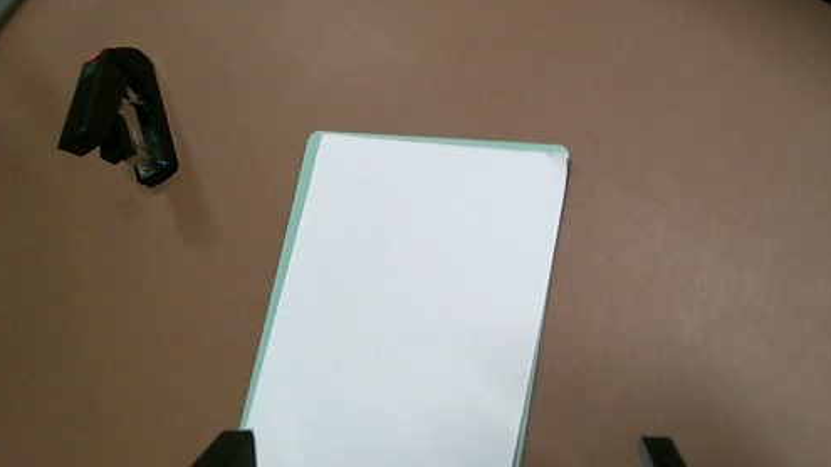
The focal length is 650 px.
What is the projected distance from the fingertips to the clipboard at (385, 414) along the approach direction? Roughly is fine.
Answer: About 277 mm
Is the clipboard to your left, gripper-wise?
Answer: Yes
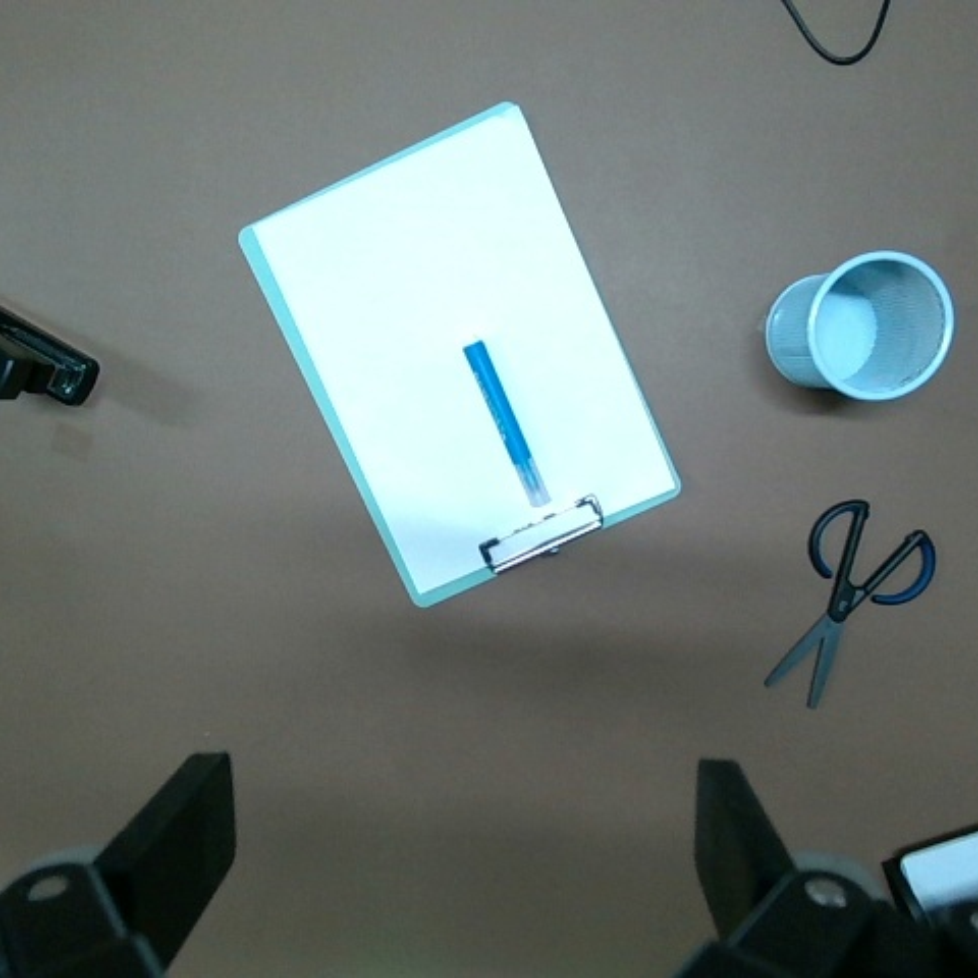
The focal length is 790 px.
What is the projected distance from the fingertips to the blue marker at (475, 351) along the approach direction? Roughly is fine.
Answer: About 421 mm
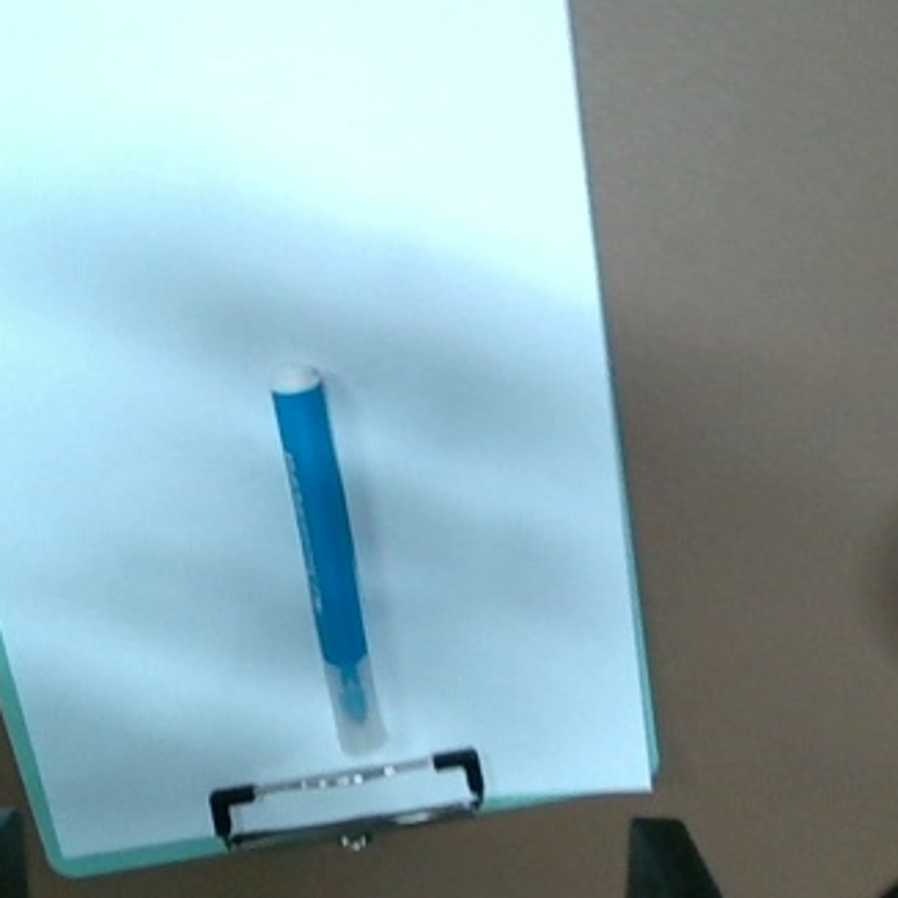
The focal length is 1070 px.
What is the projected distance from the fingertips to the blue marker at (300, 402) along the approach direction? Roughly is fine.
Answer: About 171 mm
